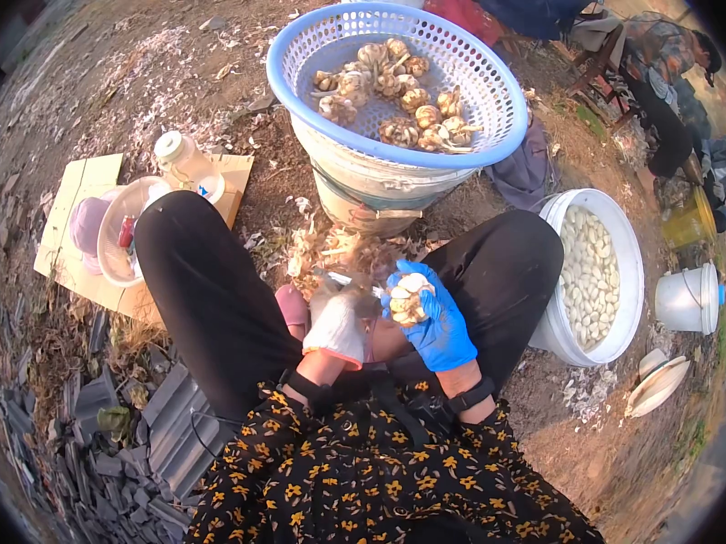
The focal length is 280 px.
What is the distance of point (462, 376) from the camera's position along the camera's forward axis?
320 mm

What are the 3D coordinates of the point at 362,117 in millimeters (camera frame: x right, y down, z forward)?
(0, -235, 375)

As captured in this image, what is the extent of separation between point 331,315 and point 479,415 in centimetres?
24.0

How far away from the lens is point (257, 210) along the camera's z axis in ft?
2.23

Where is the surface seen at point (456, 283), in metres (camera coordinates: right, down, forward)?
(0.129, 0.015, 0.368)

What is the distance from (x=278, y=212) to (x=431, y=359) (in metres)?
0.53

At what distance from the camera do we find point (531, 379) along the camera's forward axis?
0.68 metres

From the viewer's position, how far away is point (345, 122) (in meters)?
0.34

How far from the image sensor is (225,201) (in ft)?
2.10

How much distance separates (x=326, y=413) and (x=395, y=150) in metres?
0.32

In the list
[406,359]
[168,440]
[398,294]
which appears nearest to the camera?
[398,294]

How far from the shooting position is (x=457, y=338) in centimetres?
30.4

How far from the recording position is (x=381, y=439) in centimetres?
28.0

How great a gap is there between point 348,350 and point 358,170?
0.23 meters

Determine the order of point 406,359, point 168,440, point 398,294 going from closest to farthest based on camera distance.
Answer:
point 398,294, point 406,359, point 168,440

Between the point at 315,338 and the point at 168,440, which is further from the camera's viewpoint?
the point at 168,440

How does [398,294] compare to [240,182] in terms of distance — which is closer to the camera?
[398,294]

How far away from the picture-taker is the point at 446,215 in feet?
2.34

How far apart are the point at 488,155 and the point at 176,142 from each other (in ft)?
1.77

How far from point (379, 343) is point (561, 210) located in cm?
43.1

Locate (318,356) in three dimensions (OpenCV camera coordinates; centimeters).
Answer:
(-5.4, 10.4, 33.0)

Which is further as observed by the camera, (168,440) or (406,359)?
(168,440)

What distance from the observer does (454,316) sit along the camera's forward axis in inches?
12.15
